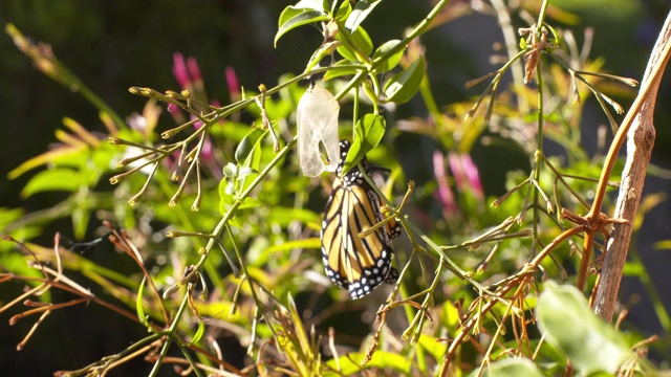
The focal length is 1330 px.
| longest extent of the monarch butterfly | 4.8 cm. |
| required jaw opening for the monarch butterfly | 2.4 cm. |
| measured distance the sunlit green leaf @ [365, 138] to the monarch butterfly @ [345, 230] | 6.6 cm. |
| further back: the monarch butterfly or the sunlit green leaf @ [365, 138] | The monarch butterfly. |
